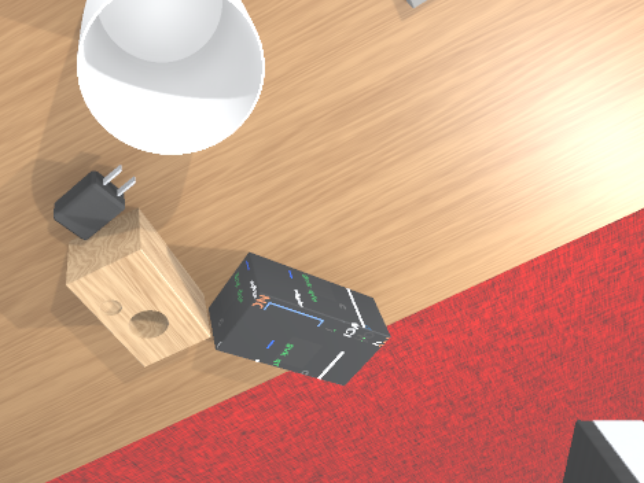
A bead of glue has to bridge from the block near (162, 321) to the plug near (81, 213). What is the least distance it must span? 0.006 metres
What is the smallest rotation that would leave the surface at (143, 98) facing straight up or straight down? 87°
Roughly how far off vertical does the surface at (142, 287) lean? 90°
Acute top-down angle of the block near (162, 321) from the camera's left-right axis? 69°
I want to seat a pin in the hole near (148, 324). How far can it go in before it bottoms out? 0.024 metres
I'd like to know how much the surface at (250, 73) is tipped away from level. 89°
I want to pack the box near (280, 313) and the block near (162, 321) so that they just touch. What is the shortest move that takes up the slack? 0.010 metres
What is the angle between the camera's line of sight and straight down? 42°
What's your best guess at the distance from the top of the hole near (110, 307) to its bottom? 0.003 metres
